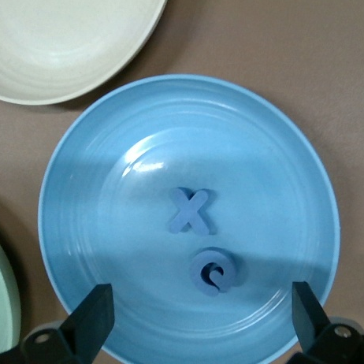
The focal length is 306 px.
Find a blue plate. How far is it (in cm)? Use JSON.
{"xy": [88, 223], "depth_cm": 21.7}
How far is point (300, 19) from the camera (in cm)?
19.0
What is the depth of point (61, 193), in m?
0.206
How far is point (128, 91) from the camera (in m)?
0.188
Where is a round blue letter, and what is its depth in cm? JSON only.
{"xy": [215, 272], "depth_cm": 20.5}
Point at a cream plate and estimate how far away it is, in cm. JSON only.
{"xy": [57, 33], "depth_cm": 21.6}
